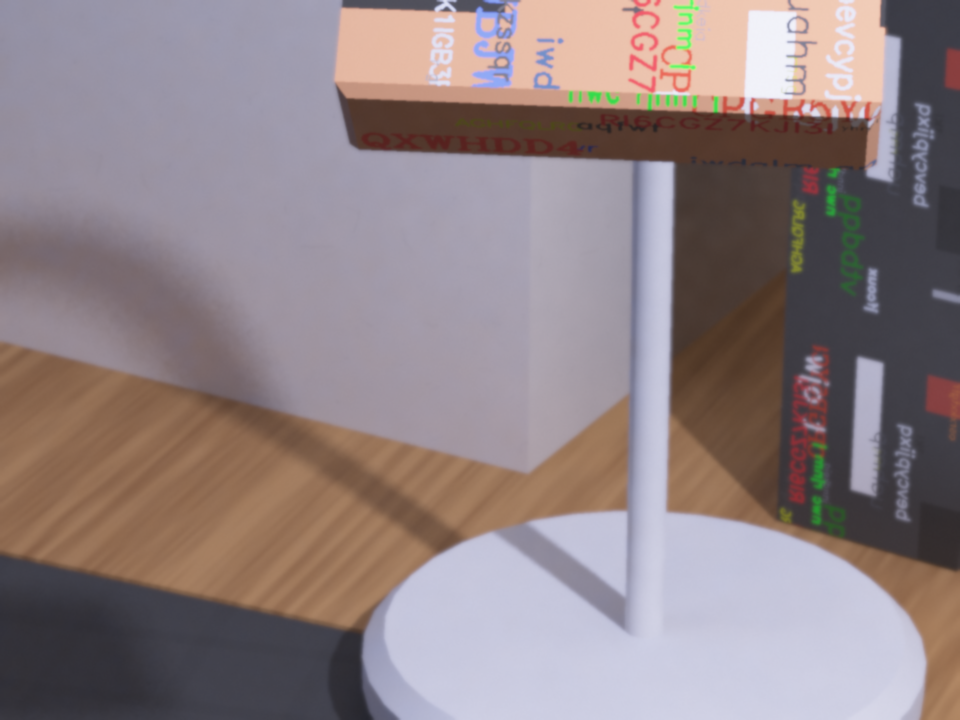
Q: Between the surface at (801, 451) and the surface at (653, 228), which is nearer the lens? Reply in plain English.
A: Of the surface at (653, 228) and the surface at (801, 451), the lower depth value goes to the surface at (653, 228).
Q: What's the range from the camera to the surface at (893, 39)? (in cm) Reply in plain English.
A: The surface at (893, 39) is at a depth of 88.1 cm.
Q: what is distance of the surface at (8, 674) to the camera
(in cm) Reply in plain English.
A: The range from the camera to the surface at (8, 674) is 87.9 cm.
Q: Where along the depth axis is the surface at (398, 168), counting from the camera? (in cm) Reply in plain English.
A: The depth of the surface at (398, 168) is 95.9 cm.
